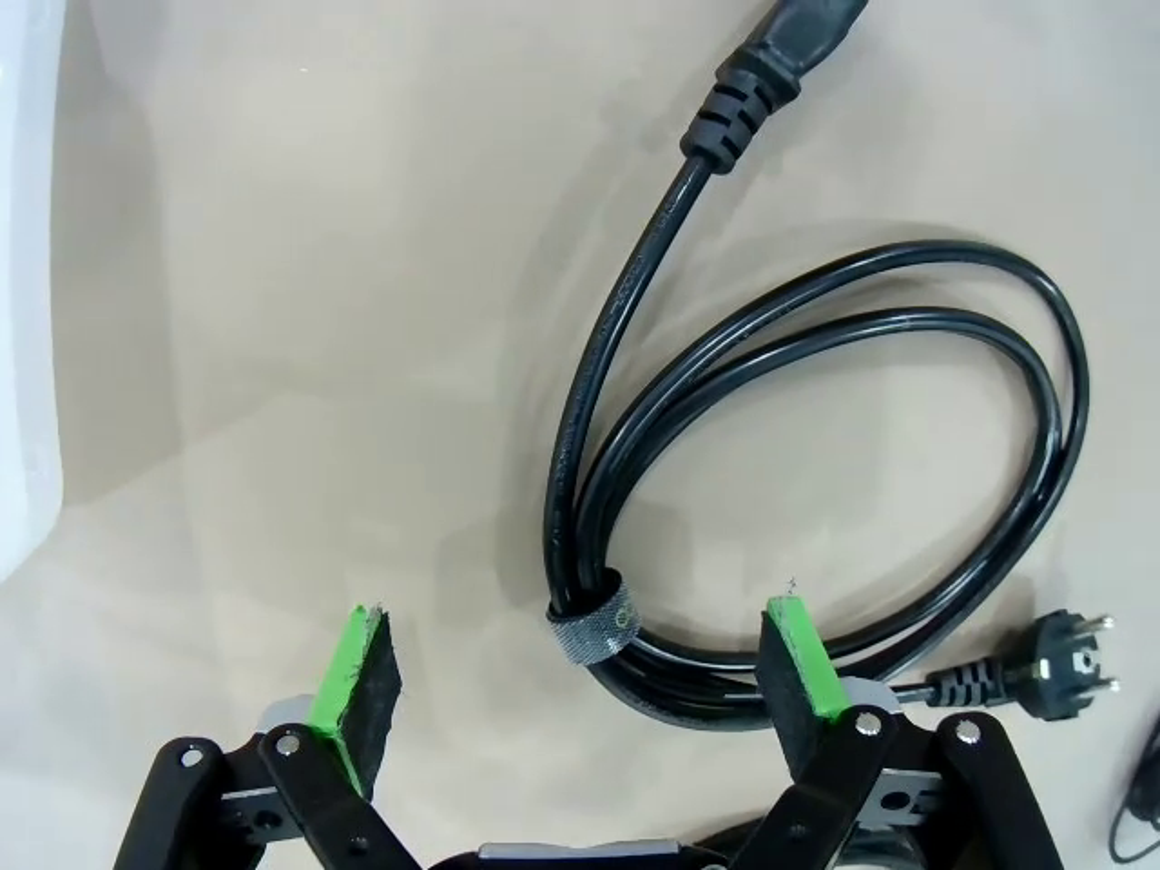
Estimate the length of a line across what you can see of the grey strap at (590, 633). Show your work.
Real size ≈ 1.9 cm
Opposite edges: (563, 648), (635, 610)
Size in the image = √((635 − 563)² + (648 − 610)²) = 81 px
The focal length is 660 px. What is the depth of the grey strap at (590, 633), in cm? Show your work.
Depth = focal length × real size / size in the image = 660 × 1.9 / 81 = 15.5 cm
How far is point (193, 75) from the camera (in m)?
0.12
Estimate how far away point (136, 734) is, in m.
0.16
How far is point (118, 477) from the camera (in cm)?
14.2
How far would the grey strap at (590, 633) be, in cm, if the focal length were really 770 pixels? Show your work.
Depth = focal length × real size / size in the image = 770 × 1.9 / 81 = 18.1 cm
